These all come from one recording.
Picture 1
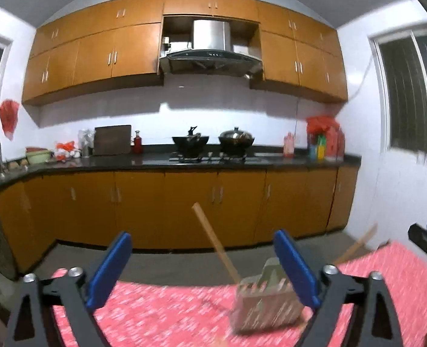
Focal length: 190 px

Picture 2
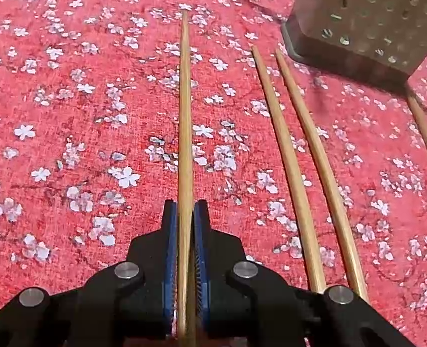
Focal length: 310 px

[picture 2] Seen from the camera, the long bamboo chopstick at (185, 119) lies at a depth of 16.4 cm.
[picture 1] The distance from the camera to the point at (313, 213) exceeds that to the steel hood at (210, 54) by 29.5 cm.
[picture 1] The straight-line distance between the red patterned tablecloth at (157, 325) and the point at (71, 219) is 148.5 cm.
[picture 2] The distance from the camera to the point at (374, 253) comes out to 15.1 cm.
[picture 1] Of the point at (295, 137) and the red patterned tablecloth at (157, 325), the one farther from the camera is the point at (295, 137).
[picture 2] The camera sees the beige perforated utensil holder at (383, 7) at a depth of 18.1 cm.
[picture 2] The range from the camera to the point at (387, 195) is 17.7 cm.
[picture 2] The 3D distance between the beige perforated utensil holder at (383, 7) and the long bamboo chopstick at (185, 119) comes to 17.3 cm.
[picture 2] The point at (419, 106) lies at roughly 25.8 cm from the camera.
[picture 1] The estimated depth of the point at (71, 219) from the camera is 123.7 cm.
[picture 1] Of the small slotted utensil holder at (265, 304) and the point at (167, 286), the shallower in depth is the small slotted utensil holder at (265, 304).
